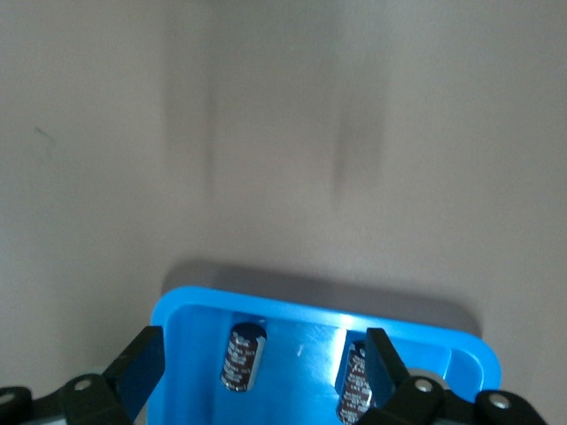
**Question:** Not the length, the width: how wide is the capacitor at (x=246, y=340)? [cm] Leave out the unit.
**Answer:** 2.7

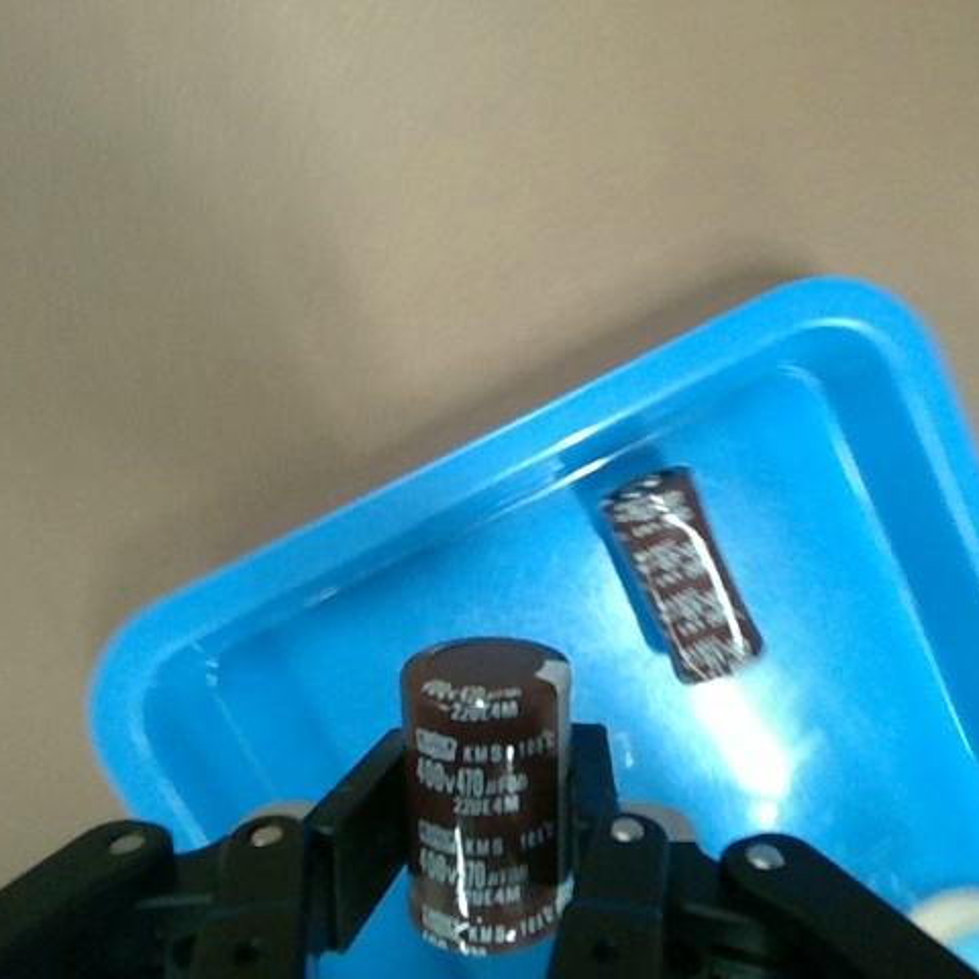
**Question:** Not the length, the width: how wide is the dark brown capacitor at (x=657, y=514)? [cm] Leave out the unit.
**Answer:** 2.5

